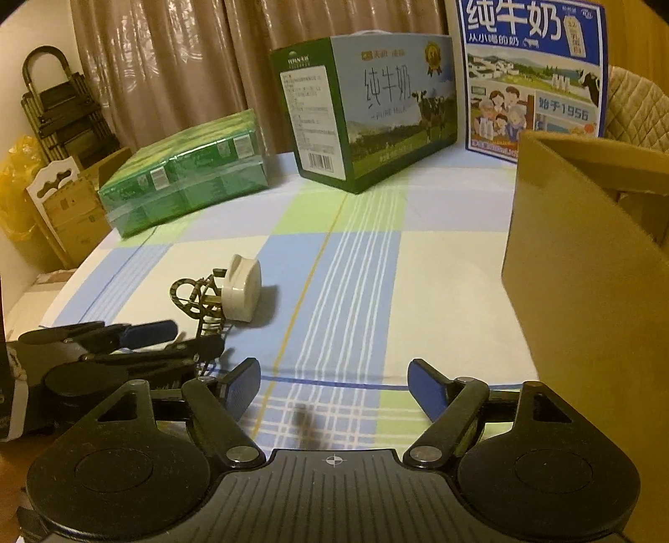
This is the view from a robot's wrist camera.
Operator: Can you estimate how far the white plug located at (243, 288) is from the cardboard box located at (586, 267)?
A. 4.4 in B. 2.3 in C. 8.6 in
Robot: C.
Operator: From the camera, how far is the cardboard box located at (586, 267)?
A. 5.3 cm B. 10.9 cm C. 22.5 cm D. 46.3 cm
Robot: B.
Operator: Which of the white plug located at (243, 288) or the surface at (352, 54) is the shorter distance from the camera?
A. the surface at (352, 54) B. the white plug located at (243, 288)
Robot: B.
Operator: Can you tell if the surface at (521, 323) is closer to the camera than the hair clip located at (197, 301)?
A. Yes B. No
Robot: A.
